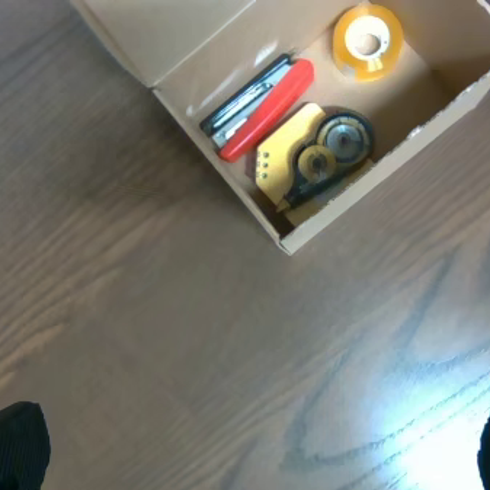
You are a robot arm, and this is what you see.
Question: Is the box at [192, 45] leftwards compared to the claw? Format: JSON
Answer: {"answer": true}

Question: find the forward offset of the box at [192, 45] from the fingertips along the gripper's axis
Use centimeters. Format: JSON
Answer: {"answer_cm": 26.8}

